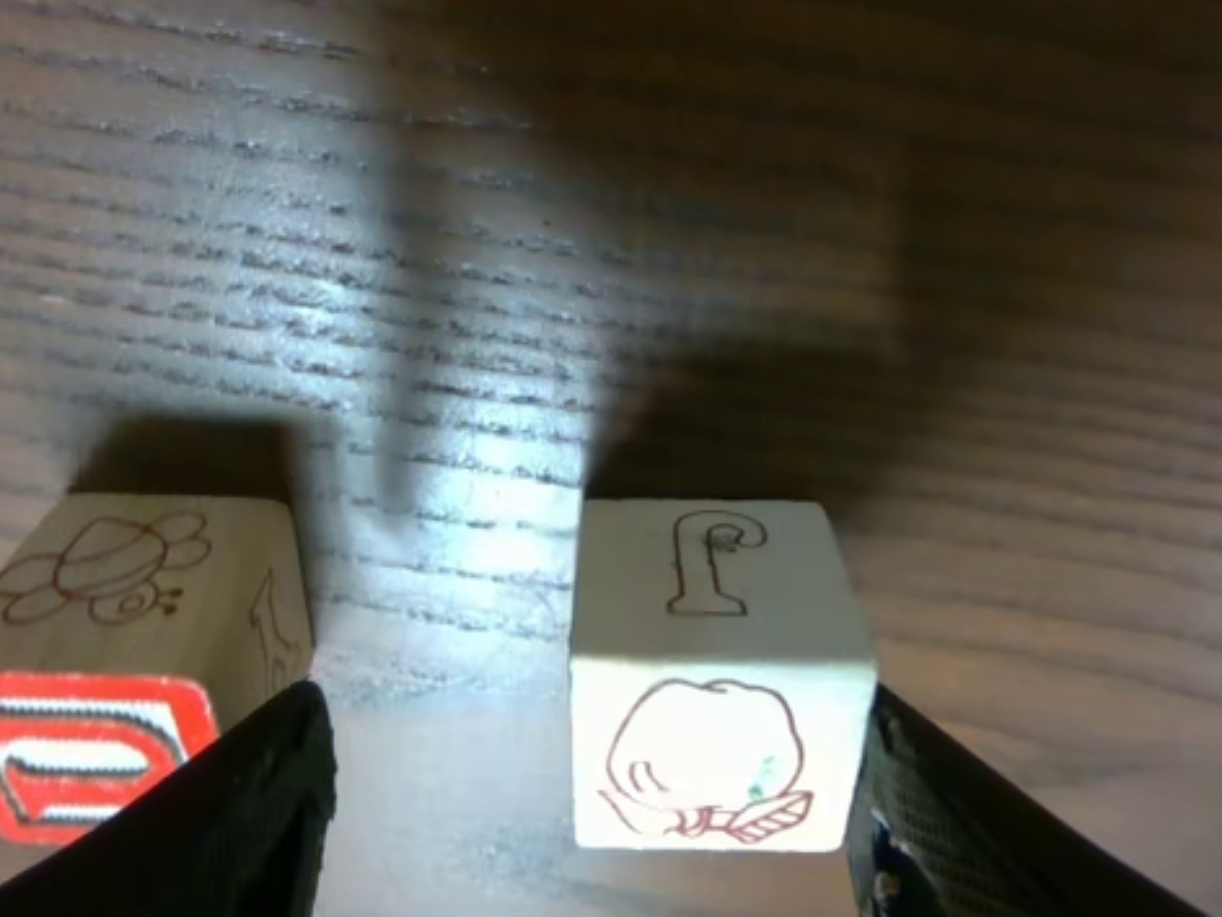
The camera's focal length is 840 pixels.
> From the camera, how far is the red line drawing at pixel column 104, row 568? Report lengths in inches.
3.8 inches
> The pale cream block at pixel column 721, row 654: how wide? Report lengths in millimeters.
30 millimeters
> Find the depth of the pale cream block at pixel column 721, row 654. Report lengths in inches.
3.2 inches
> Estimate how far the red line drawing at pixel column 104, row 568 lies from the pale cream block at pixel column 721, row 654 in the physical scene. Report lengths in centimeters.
7.0 centimeters
